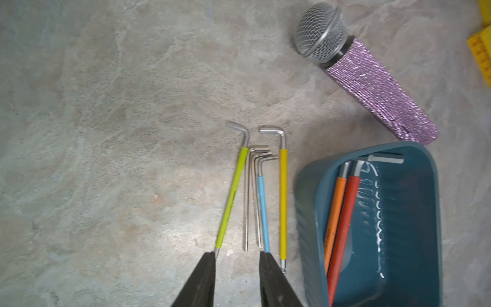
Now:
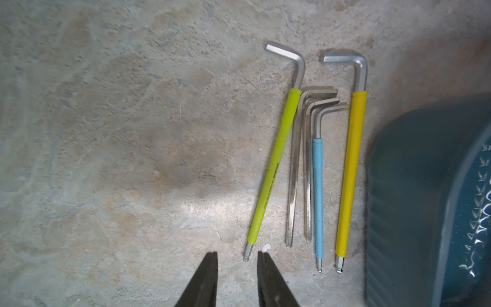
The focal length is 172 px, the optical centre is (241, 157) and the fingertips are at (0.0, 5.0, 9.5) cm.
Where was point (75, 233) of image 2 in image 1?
[93, 238]
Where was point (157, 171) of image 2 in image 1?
[156, 195]
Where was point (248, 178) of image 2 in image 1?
[216, 200]
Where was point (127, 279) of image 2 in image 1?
[125, 276]
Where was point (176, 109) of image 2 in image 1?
[172, 157]
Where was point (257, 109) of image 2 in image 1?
[222, 157]
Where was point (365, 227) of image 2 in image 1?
[298, 237]
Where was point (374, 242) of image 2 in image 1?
[303, 248]
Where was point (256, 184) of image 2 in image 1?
[222, 205]
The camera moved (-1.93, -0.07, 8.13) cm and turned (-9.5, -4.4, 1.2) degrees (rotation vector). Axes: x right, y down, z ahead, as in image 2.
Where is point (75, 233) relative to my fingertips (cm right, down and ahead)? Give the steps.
In image 1: (93, 238)
Lens distortion: small
Without the rotation = (93, 238) rotated by (9.5, 4.4, -1.2) degrees = (124, 204)
Parallax in x = 124 - 75 = 49 px
Pixels from centre = 124 - 241 = -117 px
Depth = (focal length * move right - pixels from centre * move ahead) / parallax = (172 * (-1.93) - (-117) * 8.13) / 49 = (-331.96 - (-951.21)) / 49 = 619.25 / 49 = 12.6 cm
Right of the camera ≈ -12.2 cm
Down from the camera ≈ 5.3 cm
Offset = (right, down, depth) - fingertips = (-12.2, 5.3, 12.6) - (0.0, 5.0, 9.5) = (-12.2, 0.3, 3.1) cm
Between the fingers? no
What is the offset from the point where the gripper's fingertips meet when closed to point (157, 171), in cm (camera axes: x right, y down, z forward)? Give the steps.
In image 1: (156, 195)
Lens distortion: small
Without the rotation = (156, 195) rotated by (9.5, 4.4, -1.2) degrees = (174, 167)
Parallax in x = 174 - 157 = 17 px
Pixels from centre = 174 - 241 = -67 px
Depth = (focal length * move right - pixels from centre * move ahead) / parallax = (172 * (-1.93) - (-67) * 8.13) / 17 = (-331.96 - (-544.71)) / 17 = 212.75 / 17 = 12.5 cm
Right of the camera = (x - centre x) * depth / focal length = (157 - 241) * 12.5 / 172 = -6.1 cm
Down from the camera = (y - centre y) * depth / focal length = (171 - 157) * 12.5 / 172 = 1.0 cm
Offset = (right, down, depth) - fingertips = (-6.1, 1.0, 12.5) - (0.0, 5.0, 9.5) = (-6.1, -4.0, 3.0) cm
Between the fingers? no
